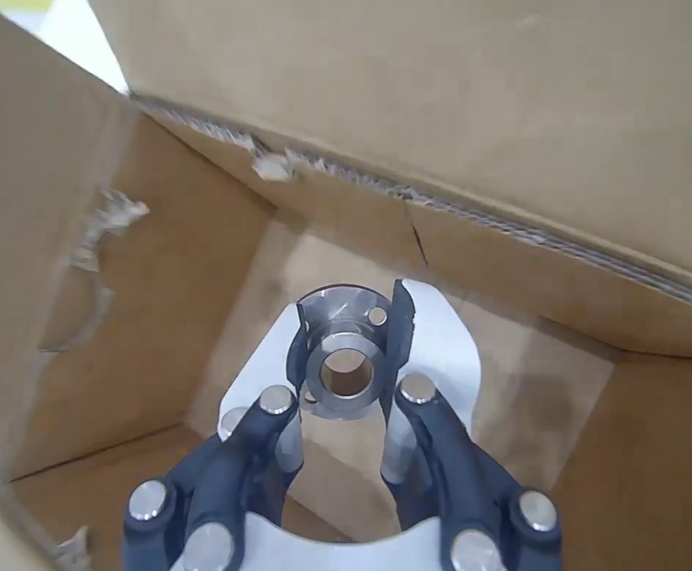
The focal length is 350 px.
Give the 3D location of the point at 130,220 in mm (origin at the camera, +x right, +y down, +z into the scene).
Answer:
(-121, -36, 197)

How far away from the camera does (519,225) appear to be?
111mm

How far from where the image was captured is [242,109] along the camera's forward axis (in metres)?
0.14

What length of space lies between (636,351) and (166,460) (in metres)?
0.34

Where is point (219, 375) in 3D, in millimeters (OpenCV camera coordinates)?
(-119, 84, 317)

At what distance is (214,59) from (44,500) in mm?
247

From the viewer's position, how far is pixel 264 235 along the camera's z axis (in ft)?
1.04

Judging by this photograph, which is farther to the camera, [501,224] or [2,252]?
[2,252]

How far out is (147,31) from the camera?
0.421 ft

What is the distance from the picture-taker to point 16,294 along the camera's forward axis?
164mm

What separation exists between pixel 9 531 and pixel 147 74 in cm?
23.7

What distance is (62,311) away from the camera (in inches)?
7.26

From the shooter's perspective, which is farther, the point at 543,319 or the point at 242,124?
the point at 543,319

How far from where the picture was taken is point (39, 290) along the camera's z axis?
0.563 feet

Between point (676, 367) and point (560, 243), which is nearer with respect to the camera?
point (560, 243)

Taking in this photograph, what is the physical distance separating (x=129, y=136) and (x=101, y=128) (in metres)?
0.01

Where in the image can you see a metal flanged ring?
(339, 372)

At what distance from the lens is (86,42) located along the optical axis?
43.6 centimetres

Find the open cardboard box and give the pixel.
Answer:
(553,84)
